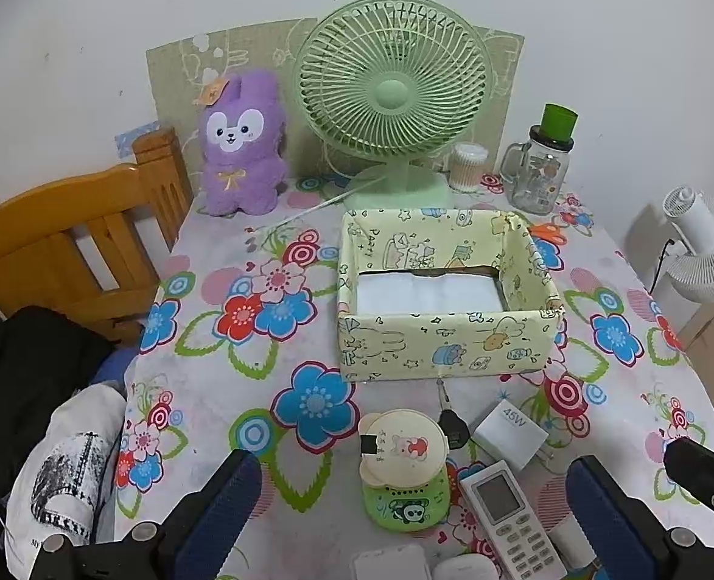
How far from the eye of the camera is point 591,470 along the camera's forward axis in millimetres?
81

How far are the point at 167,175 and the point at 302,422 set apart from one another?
47.1 cm

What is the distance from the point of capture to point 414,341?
0.307 m

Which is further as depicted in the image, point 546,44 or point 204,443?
point 546,44

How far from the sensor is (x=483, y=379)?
357 mm

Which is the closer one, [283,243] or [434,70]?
[434,70]

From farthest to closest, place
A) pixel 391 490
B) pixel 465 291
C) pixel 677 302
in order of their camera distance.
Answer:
pixel 677 302 → pixel 465 291 → pixel 391 490

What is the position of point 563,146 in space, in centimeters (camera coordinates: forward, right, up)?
(47.6, 29.9, 23.0)

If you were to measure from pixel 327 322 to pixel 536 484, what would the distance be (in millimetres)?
275

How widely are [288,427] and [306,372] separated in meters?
0.062

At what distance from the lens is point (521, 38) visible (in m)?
0.478

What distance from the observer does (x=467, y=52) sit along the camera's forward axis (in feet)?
1.066

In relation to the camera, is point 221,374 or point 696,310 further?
point 696,310

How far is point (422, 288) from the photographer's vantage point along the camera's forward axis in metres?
0.436

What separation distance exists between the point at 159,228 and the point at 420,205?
19.67 inches

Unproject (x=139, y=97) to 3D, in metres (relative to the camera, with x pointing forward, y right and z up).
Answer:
(0.488, -0.370, 0.331)

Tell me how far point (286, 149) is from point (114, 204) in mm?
332

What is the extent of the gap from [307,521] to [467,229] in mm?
338

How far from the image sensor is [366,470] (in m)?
0.281

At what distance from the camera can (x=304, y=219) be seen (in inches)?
21.83

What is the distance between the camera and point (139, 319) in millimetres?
798

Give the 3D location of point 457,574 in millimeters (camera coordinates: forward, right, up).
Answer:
(213, 69, -211)

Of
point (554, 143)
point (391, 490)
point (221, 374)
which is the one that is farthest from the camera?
point (554, 143)
